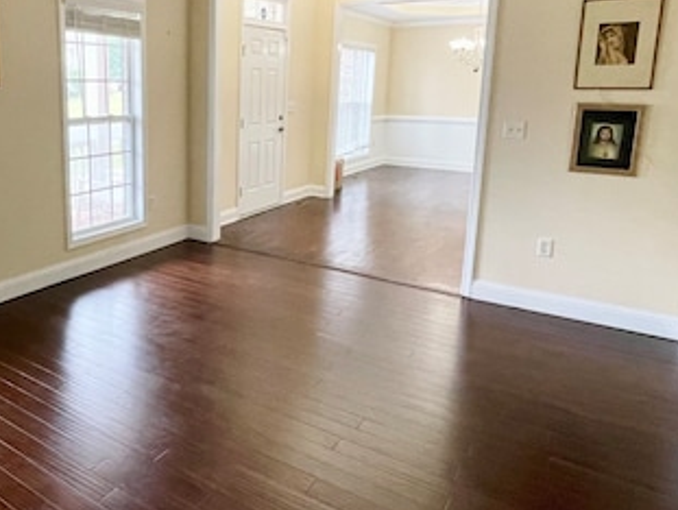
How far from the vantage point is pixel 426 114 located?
32.5ft

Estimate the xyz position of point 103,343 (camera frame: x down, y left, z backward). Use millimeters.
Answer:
(492, 1320, -3030)

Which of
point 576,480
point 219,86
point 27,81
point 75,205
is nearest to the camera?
point 576,480

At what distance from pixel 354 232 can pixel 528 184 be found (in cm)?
209

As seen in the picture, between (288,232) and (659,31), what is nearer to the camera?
(659,31)

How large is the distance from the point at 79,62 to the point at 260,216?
2.76 metres

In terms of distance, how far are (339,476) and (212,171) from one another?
10.7 feet

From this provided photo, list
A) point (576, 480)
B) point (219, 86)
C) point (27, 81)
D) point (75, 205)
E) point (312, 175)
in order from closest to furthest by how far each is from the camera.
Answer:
point (576, 480) → point (27, 81) → point (75, 205) → point (219, 86) → point (312, 175)

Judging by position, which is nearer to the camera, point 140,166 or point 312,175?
point 140,166

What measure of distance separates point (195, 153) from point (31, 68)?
1.85 metres

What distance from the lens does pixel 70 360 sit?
9.20 feet

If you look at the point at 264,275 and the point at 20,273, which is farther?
the point at 264,275

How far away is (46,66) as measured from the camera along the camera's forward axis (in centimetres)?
335

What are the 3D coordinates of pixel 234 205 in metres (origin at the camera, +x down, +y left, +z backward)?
(-0.52, 1.11, -5.78)

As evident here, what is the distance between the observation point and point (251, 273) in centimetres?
437

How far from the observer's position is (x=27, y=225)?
137 inches

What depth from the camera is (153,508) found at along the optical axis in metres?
1.96

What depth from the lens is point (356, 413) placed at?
2.72 m

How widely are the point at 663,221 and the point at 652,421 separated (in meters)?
1.28

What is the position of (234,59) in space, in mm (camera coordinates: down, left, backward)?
(-1917, 1033, -5286)

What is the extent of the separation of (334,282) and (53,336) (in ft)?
6.70

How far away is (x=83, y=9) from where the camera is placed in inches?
139

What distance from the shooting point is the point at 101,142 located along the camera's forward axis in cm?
406
